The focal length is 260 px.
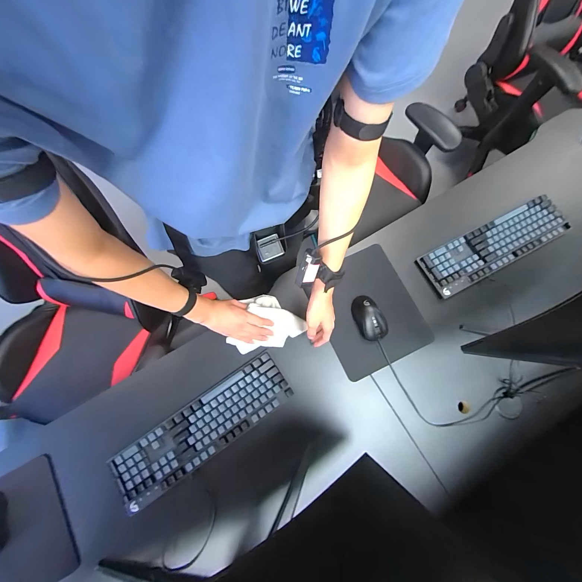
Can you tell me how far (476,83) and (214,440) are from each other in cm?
183.8

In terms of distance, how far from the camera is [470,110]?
1.702 metres

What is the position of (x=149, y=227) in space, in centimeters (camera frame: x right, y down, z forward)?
(-25.7, -11.5, 47.7)

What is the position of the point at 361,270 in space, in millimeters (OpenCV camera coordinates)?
(201, -59, 740)

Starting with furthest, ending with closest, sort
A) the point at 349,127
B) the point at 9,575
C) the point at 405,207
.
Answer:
the point at 405,207 > the point at 9,575 > the point at 349,127

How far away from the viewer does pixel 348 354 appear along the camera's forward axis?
0.671 metres

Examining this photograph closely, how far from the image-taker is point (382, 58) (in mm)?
233

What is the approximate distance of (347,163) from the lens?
362 mm

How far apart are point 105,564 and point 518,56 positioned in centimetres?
212.2

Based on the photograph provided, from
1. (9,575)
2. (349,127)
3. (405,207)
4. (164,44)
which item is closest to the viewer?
(164,44)

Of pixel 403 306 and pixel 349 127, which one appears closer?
pixel 349 127

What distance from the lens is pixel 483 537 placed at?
58.3cm

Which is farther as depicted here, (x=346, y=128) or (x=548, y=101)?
(x=548, y=101)

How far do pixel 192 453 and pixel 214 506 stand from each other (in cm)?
13.2

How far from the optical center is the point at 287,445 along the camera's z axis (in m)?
0.637

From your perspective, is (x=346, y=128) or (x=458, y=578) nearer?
(x=346, y=128)

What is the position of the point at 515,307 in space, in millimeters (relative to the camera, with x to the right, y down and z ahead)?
(591, 45, 686)

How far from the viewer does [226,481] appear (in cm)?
61.3

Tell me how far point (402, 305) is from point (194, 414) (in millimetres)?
587

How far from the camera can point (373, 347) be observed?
67.3 centimetres

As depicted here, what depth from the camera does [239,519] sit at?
0.578 m

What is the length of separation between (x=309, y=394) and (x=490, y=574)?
506mm

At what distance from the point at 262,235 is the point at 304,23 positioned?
1.213 feet
